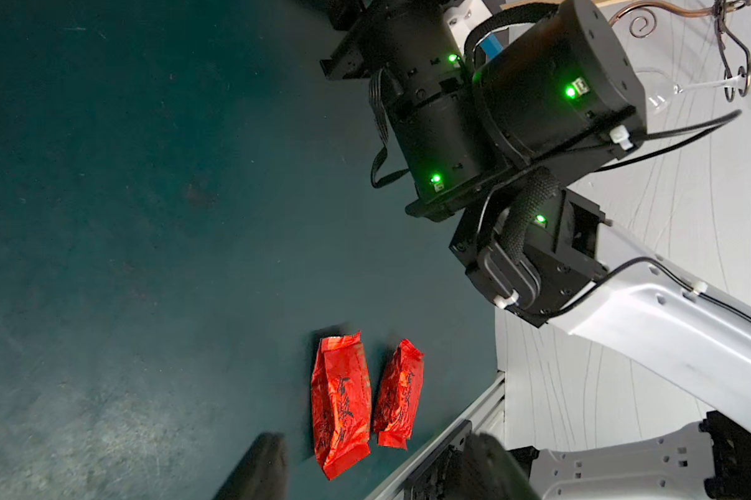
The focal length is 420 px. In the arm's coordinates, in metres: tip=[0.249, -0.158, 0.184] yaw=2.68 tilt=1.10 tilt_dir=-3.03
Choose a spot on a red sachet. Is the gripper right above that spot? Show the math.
Red sachet: at (341, 393)
Where the gripper would land: (46, 351)
Gap right in the picture ≈ 0.191 m
Gap up in the picture ≈ -0.070 m
Picture right, in the arm's axes = (cos(yaw), sin(yaw)) = (cos(2.68), sin(2.68)) = (-0.895, 0.445)
Picture up, in the arm's axes = (-sin(yaw), cos(yaw)) = (-0.445, -0.895)
Move = gap right × picture right + gap up × picture up = 0.191 × (-0.895, 0.445) + (-0.070) × (-0.445, -0.895) = (-0.140, 0.148) m
Target = tip + move = (0.249, -0.158) + (-0.140, 0.148) = (0.109, -0.010) m
Distance to move = √((-0.140)² + 0.148²) = 0.204 m
Lined up (within 0.02 m)? 0.204 ≥ 0.02, so no
